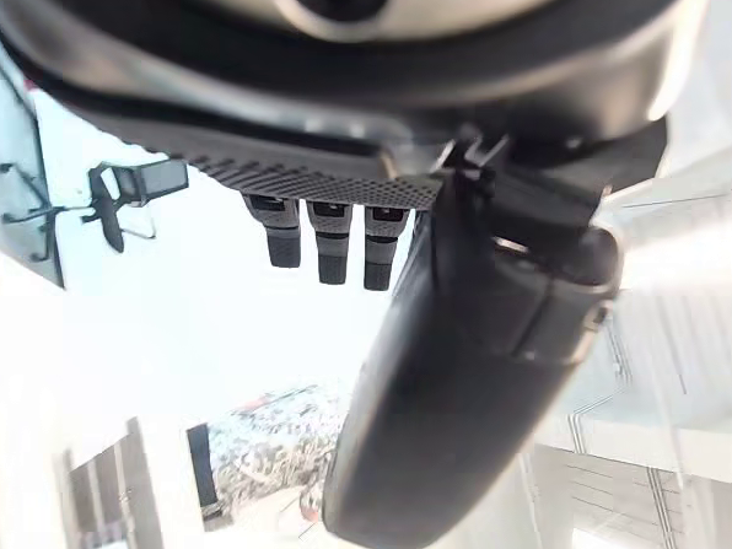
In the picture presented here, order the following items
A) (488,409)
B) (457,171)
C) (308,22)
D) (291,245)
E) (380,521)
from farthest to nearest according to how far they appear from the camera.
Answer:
(291,245)
(380,521)
(488,409)
(457,171)
(308,22)

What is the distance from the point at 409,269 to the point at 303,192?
3.1 centimetres

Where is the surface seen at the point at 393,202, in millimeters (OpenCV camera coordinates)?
(7, -17, 90)

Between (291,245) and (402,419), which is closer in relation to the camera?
(402,419)

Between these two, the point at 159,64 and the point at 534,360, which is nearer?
the point at 159,64

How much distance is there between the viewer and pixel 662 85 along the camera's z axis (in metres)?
0.046

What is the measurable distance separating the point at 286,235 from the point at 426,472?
95 mm

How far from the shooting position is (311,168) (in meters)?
0.067

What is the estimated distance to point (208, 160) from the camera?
0.225 ft

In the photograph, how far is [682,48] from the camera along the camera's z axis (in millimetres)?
42

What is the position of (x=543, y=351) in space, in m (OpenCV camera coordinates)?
(0.039, 0.017, 0.079)

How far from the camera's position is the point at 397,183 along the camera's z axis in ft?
0.252

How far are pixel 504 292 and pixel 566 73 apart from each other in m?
0.042

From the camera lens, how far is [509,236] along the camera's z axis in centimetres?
7.4

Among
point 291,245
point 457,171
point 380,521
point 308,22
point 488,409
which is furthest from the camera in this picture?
point 291,245

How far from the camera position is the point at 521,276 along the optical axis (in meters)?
0.073

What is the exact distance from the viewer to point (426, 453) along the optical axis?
0.094m

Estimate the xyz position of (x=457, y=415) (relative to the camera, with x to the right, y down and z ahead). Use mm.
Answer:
(22, 34, 88)

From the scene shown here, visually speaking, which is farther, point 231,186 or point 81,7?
point 231,186

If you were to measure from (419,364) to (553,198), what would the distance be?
1.74 inches

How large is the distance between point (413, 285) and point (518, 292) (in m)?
0.023

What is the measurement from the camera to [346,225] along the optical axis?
5.63 inches

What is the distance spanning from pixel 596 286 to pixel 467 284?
27mm
